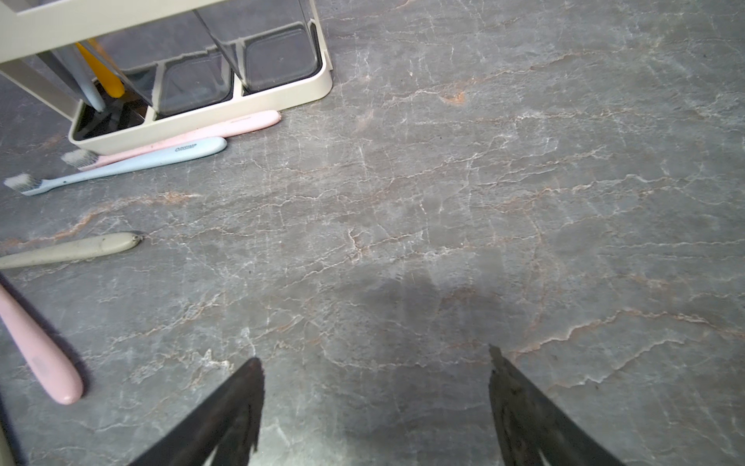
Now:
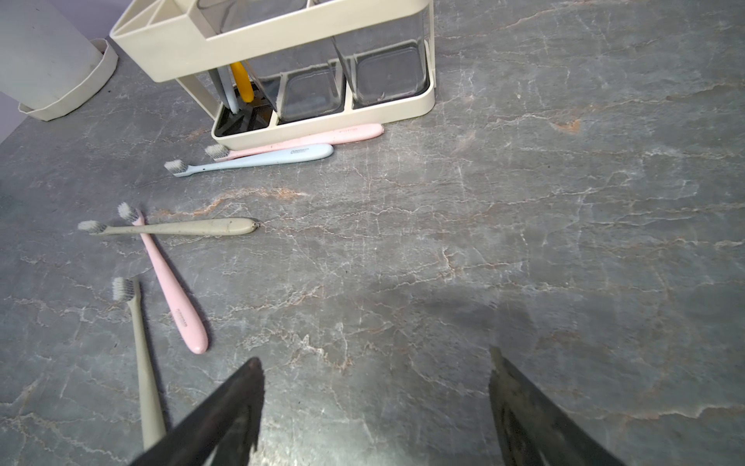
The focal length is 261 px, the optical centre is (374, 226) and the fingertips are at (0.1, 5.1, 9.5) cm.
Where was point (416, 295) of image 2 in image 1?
[324, 282]
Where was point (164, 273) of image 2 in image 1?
[14, 316]
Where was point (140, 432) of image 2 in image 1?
out of view
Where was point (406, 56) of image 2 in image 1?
[295, 38]
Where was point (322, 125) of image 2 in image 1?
[210, 116]
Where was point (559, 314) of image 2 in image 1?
[457, 273]
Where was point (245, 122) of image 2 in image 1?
[115, 120]
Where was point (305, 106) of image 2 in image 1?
[188, 97]
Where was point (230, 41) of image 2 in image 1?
[56, 17]
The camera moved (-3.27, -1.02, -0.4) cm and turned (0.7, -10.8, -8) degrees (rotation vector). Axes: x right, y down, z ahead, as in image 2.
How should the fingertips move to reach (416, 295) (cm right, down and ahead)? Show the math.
Same point in image 1: (324, 282)
Lens distortion: small
Corrected for the turn = (324, 282) rotated by (-0.7, 10.8, 8) degrees = (366, 280)
Disparity in x = 366 - 416 = -50 px
Pixels from centre = 366 - 374 = -8 px
Depth = (focal length * move right - pixels from centre * move ahead) / disparity = (261 * (-3.27) - (-8) * (-0.4)) / (-50) = (-853.47 - 3.2) / (-50) = -856.67 / (-50) = 17.1 cm
Right of the camera ≈ 2.7 cm
Down from the camera ≈ 4.2 cm
Offset = (right, down, depth) - fingertips = (2.7, 4.2, 17.1) - (0.1, 5.1, 9.5) = (2.6, -0.9, 7.6) cm
Would closing now pinch that exact spot? no
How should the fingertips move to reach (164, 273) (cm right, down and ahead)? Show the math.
Same point in image 1: (14, 316)
Lens distortion: small
Corrected for the turn = (14, 316) rotated by (-0.7, 10.8, 8) degrees = (121, 263)
Disparity in x = 121 - 164 = -43 px
Pixels from centre = 121 - 374 = -253 px
Depth = (focal length * move right - pixels from centre * move ahead) / disparity = (261 * (-3.27) - (-253) * (-0.4)) / (-43) = (-853.47 - 101.2) / (-43) = -954.67 / (-43) = 22.2 cm
Right of the camera ≈ -17.9 cm
Down from the camera ≈ 3.7 cm
Offset = (right, down, depth) - fingertips = (-17.9, 3.7, 22.2) - (0.1, 5.1, 9.5) = (-18.0, -1.4, 12.7) cm
Would closing now pinch that exact spot? no
